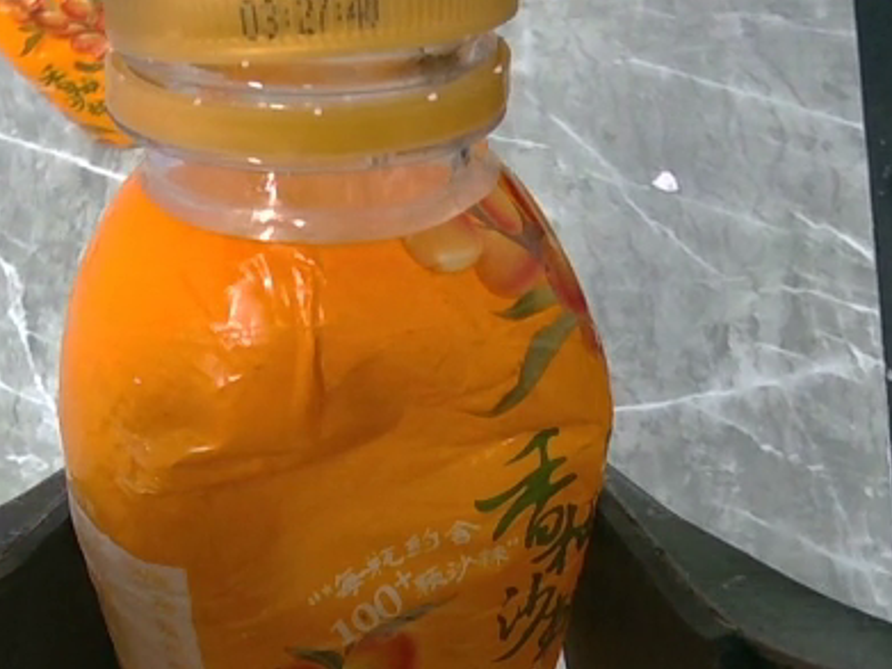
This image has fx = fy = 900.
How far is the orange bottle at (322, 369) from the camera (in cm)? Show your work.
Physical span ≈ 5.9 cm
Opposite edges: (60, 391), (601, 346)
Span in pixels = sqrt((601 - 60)^2 + (391 - 346)^2) = 543 px
Depth = focal length * physical span / span in pixels = 900 * 5.9 / 543 = 9.8 cm
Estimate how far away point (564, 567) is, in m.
0.110
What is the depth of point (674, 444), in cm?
31.5
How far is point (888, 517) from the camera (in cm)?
29.2
